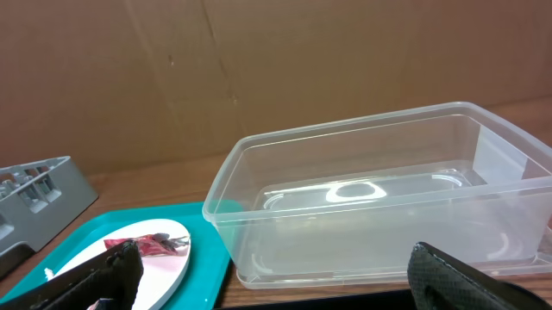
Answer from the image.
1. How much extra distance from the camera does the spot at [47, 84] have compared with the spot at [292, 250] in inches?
13.7in
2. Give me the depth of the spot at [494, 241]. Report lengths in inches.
9.7in
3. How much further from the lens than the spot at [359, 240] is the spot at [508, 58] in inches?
10.5in
